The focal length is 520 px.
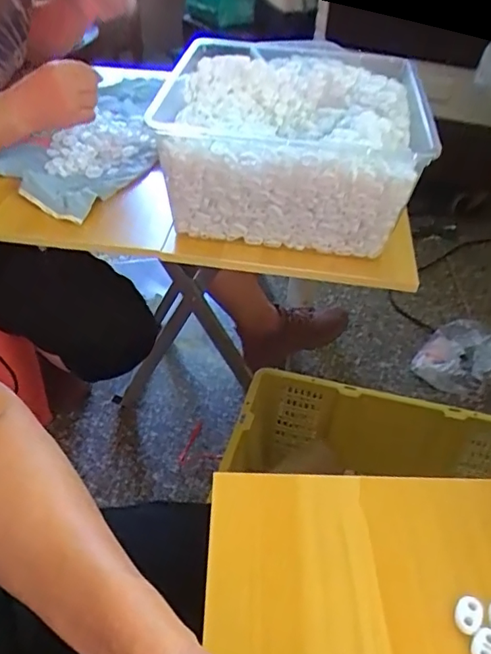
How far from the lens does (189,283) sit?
0.82 meters

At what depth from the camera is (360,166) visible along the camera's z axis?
1.740ft

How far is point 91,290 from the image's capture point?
31.83 inches

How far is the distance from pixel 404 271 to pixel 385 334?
27.66 inches

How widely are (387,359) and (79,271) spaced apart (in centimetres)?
73.2

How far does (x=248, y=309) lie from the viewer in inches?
42.58

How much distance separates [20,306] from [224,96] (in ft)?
1.42

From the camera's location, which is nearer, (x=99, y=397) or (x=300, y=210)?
(x=300, y=210)

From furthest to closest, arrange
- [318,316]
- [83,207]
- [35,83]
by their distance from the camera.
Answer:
[318,316], [35,83], [83,207]

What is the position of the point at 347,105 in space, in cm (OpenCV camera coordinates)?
(13.6, -29.4, 68.8)

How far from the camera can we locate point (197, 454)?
1004 mm

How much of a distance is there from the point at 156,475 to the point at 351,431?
0.38m

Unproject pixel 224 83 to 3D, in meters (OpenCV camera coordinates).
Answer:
(-0.028, -0.333, 0.707)

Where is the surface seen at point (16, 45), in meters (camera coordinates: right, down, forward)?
(-0.355, -0.435, 0.801)

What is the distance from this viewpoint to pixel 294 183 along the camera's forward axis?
549mm

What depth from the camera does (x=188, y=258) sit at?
0.61 metres

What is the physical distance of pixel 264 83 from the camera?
0.71 meters

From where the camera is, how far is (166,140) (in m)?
0.53

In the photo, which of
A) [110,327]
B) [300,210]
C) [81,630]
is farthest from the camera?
[110,327]

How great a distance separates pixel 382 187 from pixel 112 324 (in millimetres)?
473

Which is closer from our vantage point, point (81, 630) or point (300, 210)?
point (81, 630)

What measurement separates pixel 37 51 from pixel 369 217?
0.74 metres

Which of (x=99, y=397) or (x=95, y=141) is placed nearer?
(x=95, y=141)
